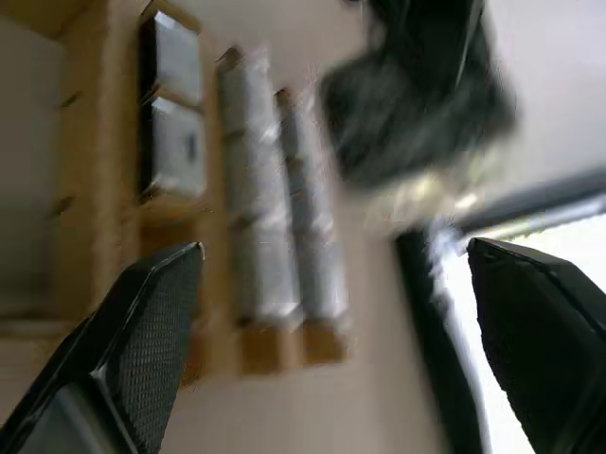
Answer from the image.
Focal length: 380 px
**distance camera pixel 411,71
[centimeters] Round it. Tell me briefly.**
Approximately 14 cm.

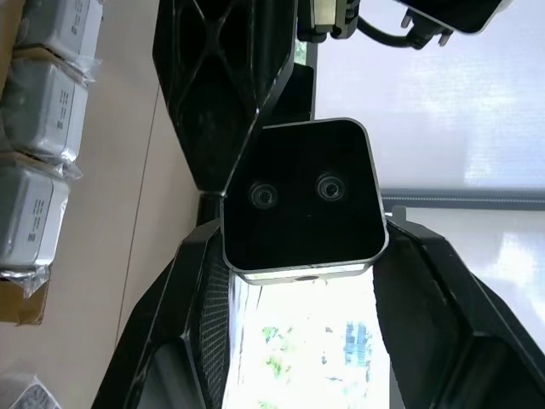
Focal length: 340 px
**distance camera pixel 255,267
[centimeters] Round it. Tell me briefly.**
Approximately 9 cm.

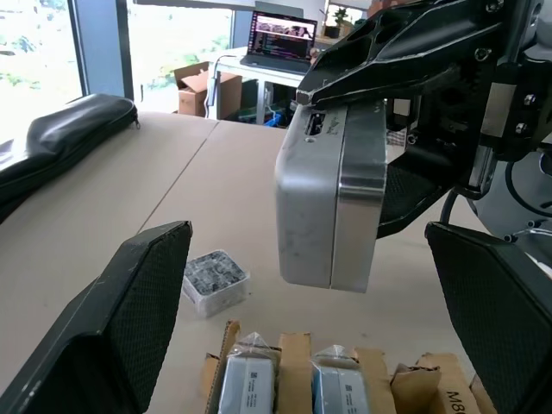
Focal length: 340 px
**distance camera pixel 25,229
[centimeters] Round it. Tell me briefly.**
Approximately 30 cm.

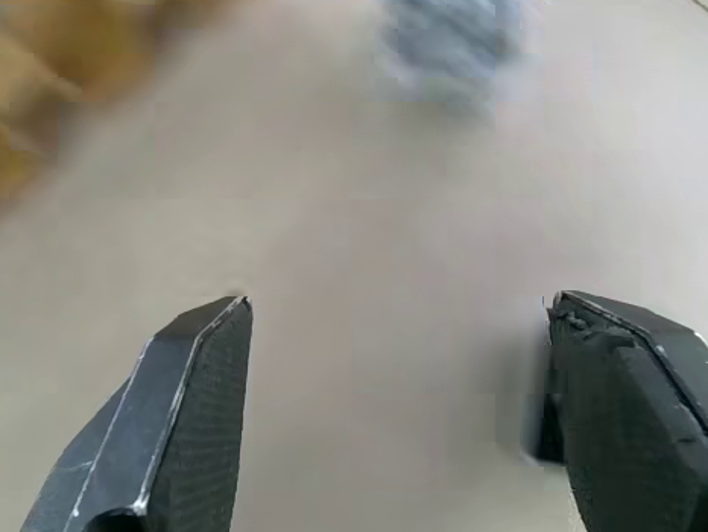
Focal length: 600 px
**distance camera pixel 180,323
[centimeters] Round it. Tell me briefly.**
Approximately 8 cm.

